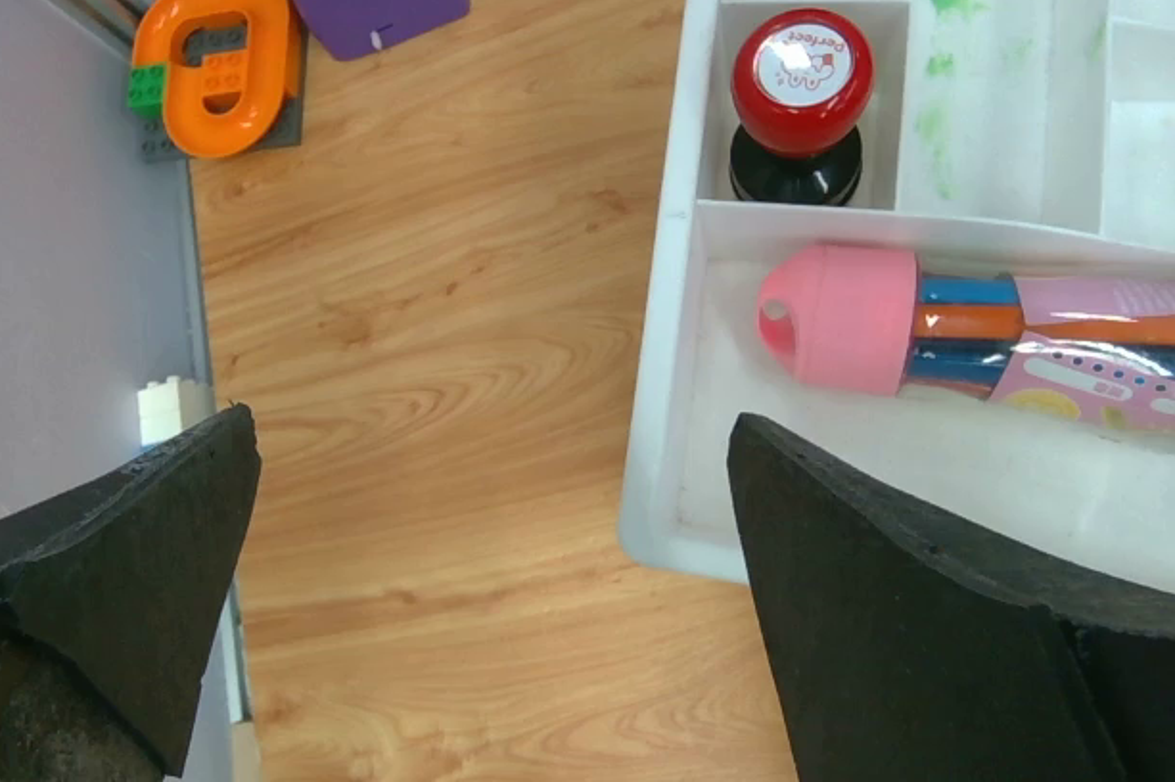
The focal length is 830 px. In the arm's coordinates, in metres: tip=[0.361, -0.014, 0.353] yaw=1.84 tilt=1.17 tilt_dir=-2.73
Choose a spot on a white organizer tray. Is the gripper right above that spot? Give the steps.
White organizer tray: at (1080, 125)
Spot straight below the gripper: (673, 509)
Error right in the picture ~ 0.141 m
Error up in the picture ~ 0.097 m
Picture right, in the arm's axes = (cos(yaw), sin(yaw)) = (cos(1.84), sin(1.84)) = (-0.266, 0.964)
Picture up, in the arm's axes = (-sin(yaw), cos(yaw)) = (-0.964, -0.266)
Move = error right * picture right + error up * picture up = 0.141 * (-0.266, 0.964) + 0.097 * (-0.964, -0.266) = (-0.131, 0.110) m
Goal = tip + move = (0.361, -0.014) + (-0.131, 0.110) = (0.230, 0.096) m
Length of the move = sqrt((-0.131)**2 + 0.110**2) = 0.171 m
Lined up (within 0.02 m)? 0.171 >= 0.02, so no
